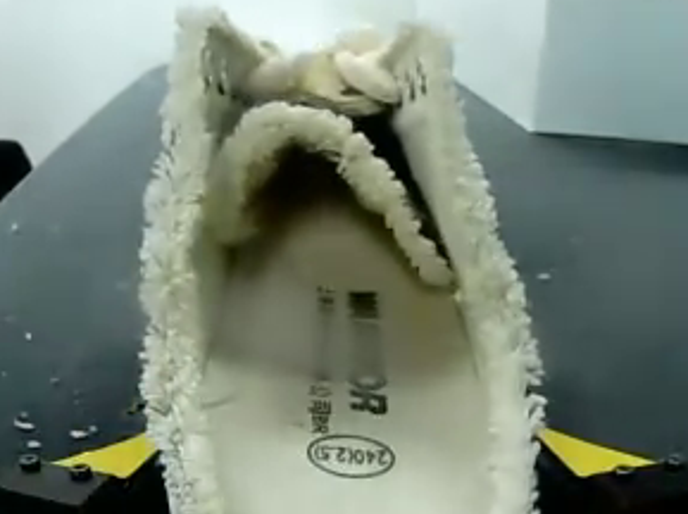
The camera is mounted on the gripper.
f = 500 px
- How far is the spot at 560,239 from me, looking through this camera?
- Approx. 229 millimetres.
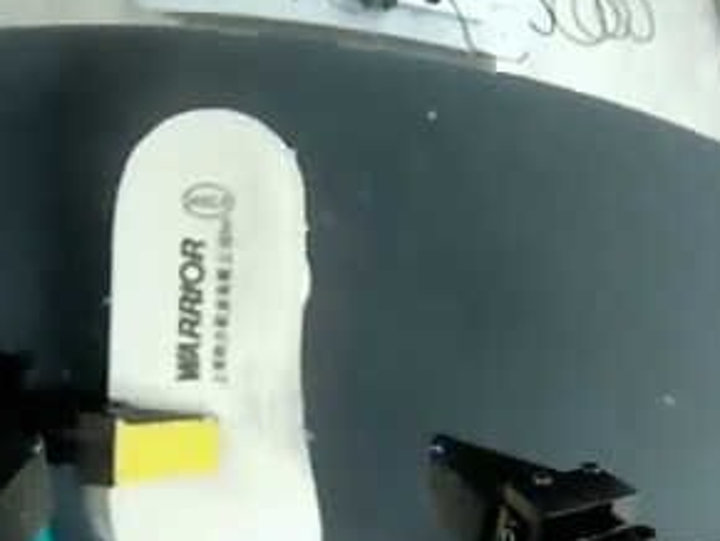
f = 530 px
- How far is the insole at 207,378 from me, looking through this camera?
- Approx. 177 millimetres.
